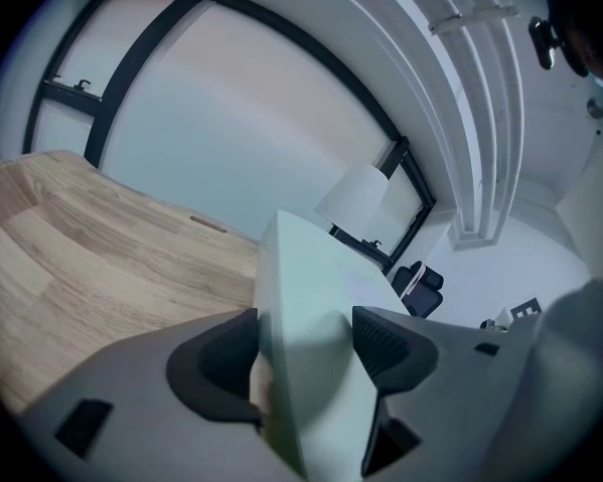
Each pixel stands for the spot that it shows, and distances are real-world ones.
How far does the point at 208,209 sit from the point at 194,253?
21.70 inches

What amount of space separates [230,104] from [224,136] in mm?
166

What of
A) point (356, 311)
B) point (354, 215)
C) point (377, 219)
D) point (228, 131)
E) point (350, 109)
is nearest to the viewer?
point (356, 311)

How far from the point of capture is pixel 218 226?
0.463 m

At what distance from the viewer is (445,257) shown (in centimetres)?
164.0

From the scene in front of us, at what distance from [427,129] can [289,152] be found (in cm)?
86.2

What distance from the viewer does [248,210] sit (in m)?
0.823

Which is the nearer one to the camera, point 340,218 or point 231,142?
point 340,218

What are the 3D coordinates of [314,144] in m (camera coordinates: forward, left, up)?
(0.770, -0.071, 0.548)

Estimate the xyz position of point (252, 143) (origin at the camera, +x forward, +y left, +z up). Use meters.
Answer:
(0.669, 0.252, 0.491)

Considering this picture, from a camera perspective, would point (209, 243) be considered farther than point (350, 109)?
No

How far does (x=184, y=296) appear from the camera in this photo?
0.204 meters

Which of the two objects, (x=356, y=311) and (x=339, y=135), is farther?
(x=339, y=135)

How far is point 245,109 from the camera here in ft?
1.896

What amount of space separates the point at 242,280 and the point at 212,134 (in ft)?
2.367

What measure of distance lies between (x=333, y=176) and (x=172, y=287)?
37.03 inches

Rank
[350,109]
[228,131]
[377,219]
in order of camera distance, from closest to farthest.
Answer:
[228,131] → [350,109] → [377,219]

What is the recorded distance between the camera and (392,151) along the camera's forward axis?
2.934 ft

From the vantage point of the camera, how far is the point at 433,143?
688 mm

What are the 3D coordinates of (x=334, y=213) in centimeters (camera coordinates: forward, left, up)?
(33.1, -7.4, 6.1)

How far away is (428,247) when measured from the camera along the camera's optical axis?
4.071 feet

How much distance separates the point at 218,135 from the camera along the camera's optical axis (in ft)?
1.962

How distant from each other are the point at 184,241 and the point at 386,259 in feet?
5.268
